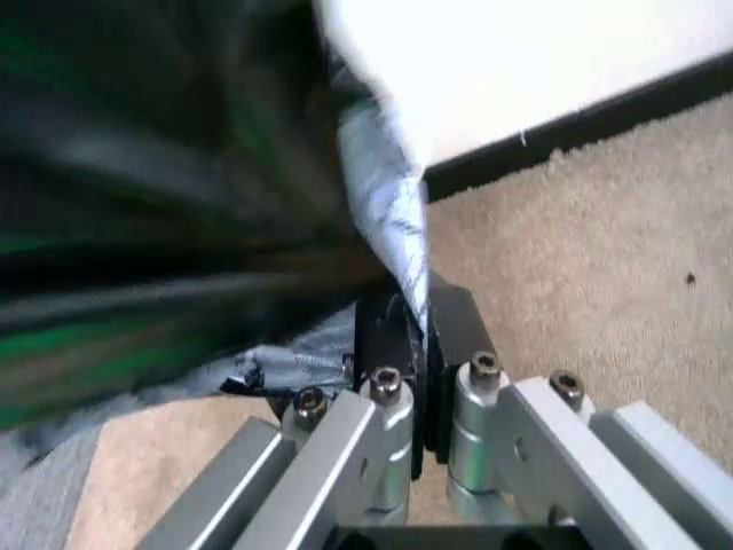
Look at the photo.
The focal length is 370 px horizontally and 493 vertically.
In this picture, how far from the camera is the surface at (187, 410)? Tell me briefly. About 0.612 m.
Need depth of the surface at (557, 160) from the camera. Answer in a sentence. Its depth is about 0.561 m.
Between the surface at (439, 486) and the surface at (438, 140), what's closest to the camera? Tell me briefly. The surface at (439, 486), it seems.
